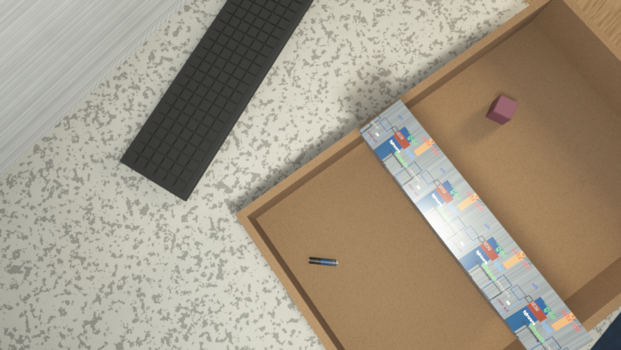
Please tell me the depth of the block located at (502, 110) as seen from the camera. 58 cm.
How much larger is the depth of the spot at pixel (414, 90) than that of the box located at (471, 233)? 16 cm.
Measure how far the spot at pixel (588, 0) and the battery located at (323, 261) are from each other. 158 cm.
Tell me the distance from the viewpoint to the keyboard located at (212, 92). 62 cm.
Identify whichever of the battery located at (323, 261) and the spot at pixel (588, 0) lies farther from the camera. The spot at pixel (588, 0).
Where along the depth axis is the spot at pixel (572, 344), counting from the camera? 37 cm.
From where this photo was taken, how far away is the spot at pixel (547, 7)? 60 cm.
